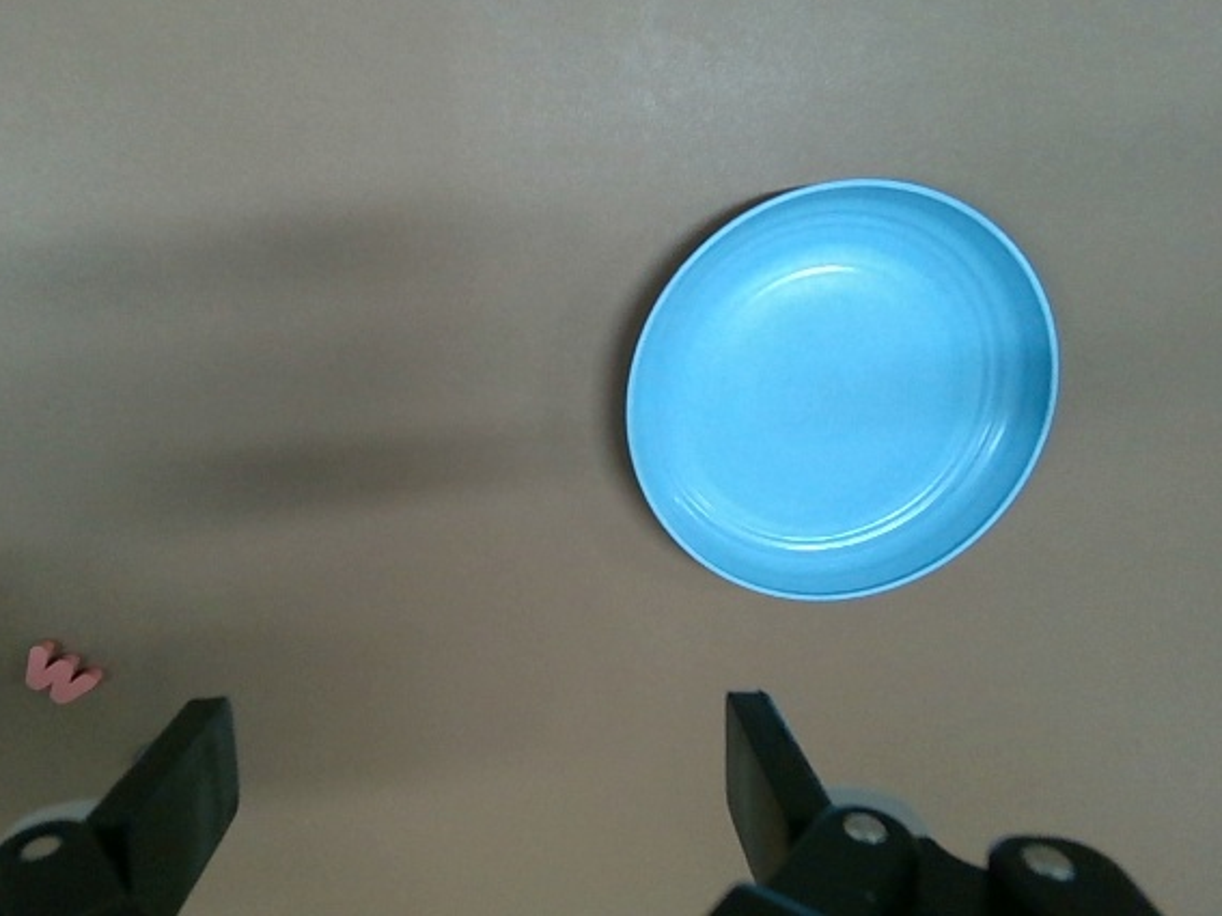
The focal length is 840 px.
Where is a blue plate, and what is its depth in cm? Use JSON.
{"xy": [845, 371], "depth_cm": 39.1}
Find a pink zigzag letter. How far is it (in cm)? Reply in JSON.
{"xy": [46, 673], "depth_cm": 41.7}
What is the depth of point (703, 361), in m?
0.386
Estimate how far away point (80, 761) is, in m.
0.441
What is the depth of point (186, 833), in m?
0.128
